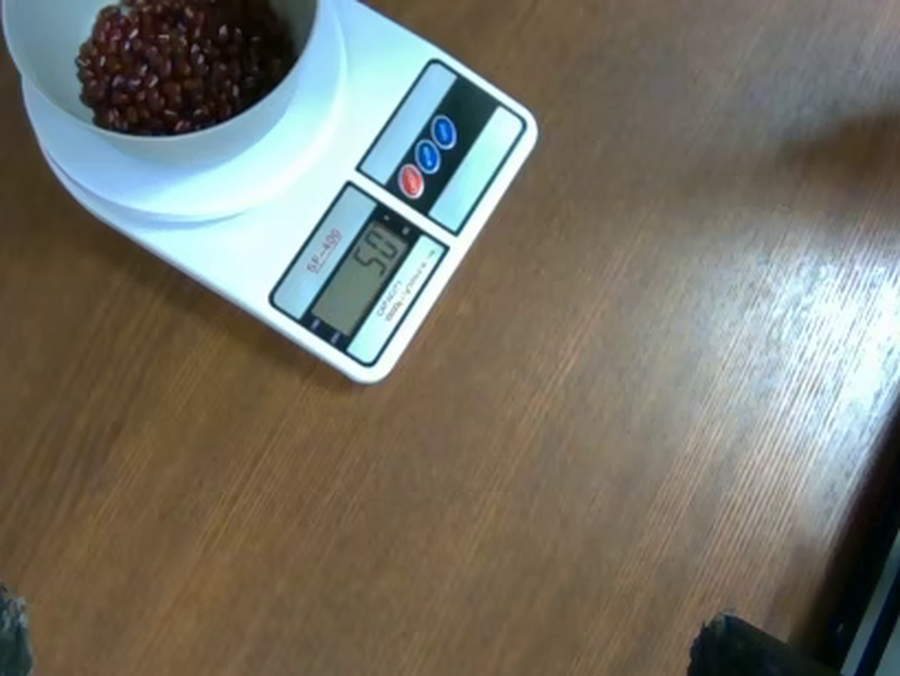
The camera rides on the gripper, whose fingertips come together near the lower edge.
Input: What is the two-direction offset between the gripper axis and the bowl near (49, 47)?
Output: Jog 13 cm to the left and 7 cm up.
Input: what sideways move puts the gripper in line with the red button?
Output: My estimate is 2 cm to the right.
Input: In camera terms, does the TCP go up or down to point at the red button?
Output: Move up in the image.
Input: How far in front of the end effector tip, along its axis, is the bowl?
Output: Something like 25 cm.
